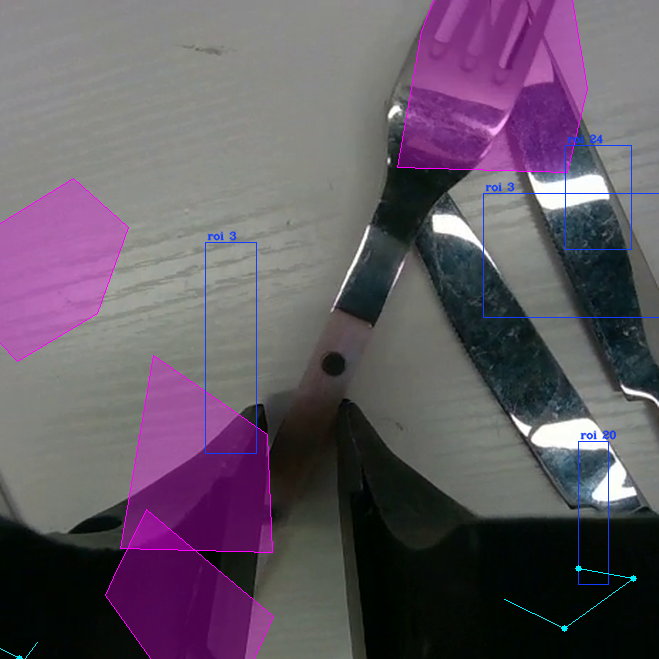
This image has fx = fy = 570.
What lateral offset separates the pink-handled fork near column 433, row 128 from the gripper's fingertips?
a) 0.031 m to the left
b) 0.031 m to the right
b)

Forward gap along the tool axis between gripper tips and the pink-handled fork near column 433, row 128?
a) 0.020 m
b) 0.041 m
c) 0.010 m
b)

